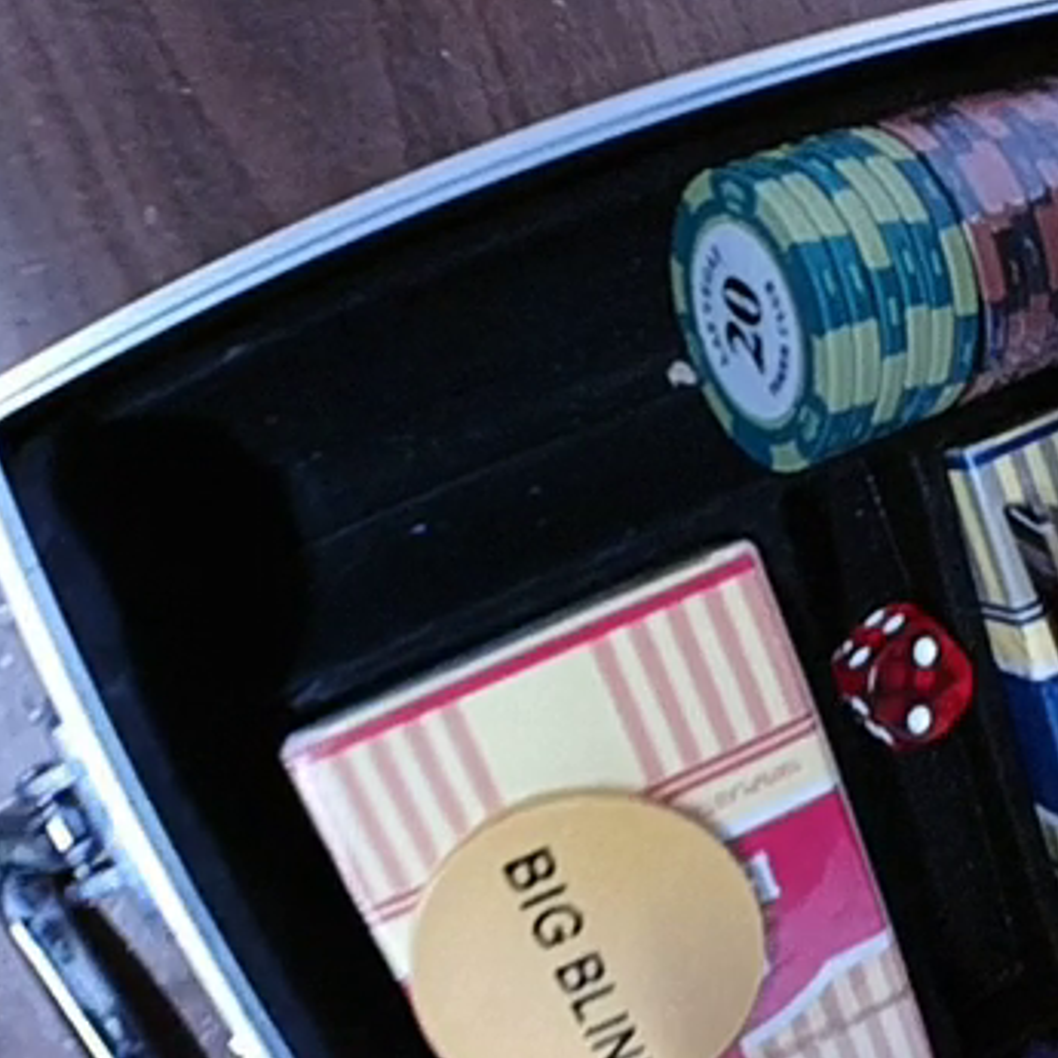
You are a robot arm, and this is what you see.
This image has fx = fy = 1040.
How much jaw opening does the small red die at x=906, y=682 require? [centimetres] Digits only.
1.9
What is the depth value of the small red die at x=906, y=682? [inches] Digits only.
5.5
